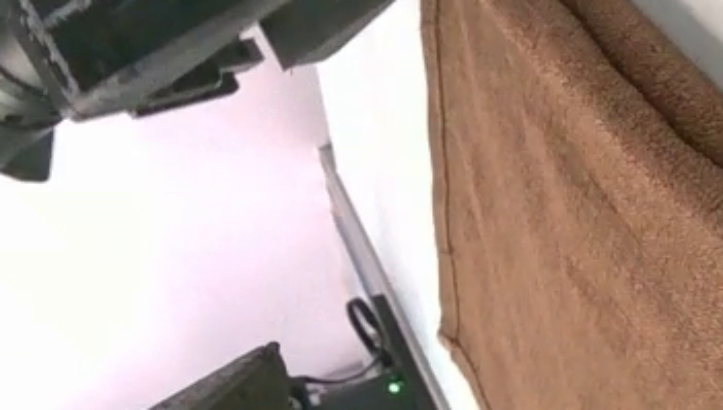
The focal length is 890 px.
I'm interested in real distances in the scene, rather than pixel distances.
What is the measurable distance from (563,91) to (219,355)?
2.687ft

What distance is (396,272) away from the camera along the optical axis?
1.960ft

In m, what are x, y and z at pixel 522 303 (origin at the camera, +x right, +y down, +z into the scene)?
(0.054, 0.033, 0.296)

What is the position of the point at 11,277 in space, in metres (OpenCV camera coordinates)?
(-0.300, 0.066, 0.860)

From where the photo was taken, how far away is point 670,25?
6.40 inches

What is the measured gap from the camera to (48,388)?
0.929 m

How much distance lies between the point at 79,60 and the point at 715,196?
0.567 ft

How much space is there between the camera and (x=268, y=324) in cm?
95.8

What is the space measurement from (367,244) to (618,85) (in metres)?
0.539

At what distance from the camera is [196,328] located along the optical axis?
94.0cm

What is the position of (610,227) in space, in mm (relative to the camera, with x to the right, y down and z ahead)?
(59, 5, 203)

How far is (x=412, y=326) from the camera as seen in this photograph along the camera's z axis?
59.1 cm

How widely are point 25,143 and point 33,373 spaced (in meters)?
0.633

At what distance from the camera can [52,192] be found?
0.827 m

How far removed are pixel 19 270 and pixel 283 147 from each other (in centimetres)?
25.3

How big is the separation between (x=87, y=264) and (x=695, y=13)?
785mm

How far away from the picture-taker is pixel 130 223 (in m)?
0.862

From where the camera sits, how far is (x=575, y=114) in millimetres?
185
